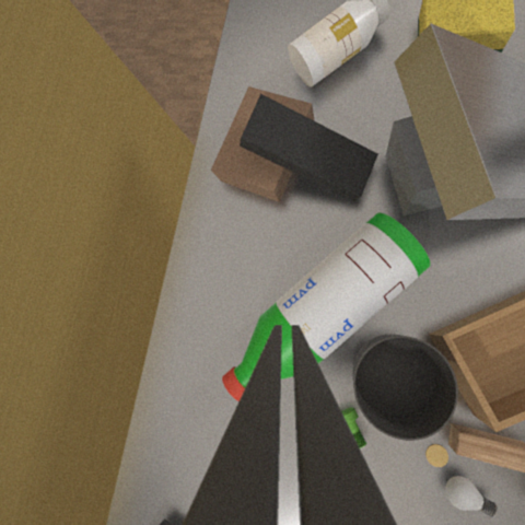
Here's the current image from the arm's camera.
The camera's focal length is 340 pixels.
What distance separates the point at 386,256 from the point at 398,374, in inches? 4.8 inches
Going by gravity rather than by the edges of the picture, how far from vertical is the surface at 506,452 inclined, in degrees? 90 degrees
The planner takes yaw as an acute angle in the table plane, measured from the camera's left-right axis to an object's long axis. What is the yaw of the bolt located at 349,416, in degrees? 64 degrees
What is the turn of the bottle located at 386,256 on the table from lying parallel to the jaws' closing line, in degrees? 40 degrees
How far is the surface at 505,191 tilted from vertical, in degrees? 51 degrees
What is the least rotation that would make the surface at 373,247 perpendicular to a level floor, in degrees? 75 degrees
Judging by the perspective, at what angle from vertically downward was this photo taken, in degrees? 17 degrees
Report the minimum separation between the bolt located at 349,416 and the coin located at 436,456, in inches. 2.1 inches
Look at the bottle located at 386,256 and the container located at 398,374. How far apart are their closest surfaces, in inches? 0.6 inches
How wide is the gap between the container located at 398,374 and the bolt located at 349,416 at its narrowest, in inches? 0.4 inches
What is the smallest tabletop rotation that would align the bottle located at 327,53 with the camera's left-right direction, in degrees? 33 degrees
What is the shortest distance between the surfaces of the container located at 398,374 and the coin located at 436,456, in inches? 1.2 inches
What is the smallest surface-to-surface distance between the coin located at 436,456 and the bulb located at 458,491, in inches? 0.4 inches
